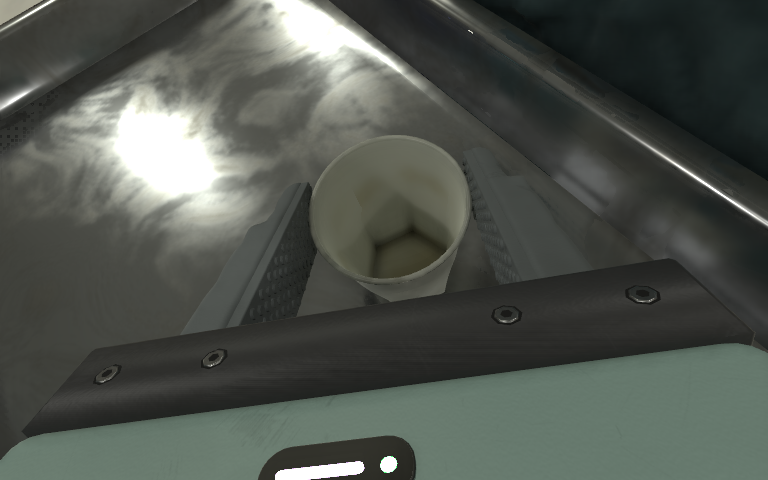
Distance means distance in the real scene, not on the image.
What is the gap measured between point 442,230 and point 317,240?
0.246 ft

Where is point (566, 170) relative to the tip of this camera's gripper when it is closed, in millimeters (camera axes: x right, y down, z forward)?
(96, -17, 44)

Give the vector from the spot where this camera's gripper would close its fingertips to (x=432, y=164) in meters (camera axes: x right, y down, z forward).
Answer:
(0.018, -0.012, -0.001)

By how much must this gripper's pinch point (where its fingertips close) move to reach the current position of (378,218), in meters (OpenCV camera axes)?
(-0.005, 0.010, 0.035)

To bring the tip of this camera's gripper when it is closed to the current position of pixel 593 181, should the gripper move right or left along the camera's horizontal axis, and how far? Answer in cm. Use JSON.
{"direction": "right", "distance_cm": 10.5}

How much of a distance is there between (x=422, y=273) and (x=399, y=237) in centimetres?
8.6

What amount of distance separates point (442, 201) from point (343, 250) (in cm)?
5.1

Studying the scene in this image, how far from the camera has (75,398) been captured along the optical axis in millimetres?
73

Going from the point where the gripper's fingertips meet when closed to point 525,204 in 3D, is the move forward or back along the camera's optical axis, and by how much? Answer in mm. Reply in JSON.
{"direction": "back", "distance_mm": 63}

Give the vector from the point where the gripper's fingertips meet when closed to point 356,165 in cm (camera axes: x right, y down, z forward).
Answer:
(-1.5, -1.2, 0.4)

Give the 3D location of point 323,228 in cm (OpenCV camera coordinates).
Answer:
(-2.5, -0.5, 17.8)

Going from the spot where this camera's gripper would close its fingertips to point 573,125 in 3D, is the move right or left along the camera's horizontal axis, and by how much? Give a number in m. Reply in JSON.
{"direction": "right", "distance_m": 0.092}

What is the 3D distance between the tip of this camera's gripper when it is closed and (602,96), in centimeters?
11.2

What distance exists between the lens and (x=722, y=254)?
0.180m

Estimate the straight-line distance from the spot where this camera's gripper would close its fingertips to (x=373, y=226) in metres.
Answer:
0.041

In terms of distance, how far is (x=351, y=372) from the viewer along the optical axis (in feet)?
0.211

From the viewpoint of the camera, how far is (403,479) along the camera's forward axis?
0.047 metres

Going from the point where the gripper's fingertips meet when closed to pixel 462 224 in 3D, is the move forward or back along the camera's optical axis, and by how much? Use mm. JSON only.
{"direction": "back", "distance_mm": 27}

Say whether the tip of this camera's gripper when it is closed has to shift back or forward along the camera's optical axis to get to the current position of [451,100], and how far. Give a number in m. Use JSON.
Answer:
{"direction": "forward", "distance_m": 0.091}

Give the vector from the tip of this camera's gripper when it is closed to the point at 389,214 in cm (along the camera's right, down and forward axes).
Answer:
(0.0, 0.8, 3.6)
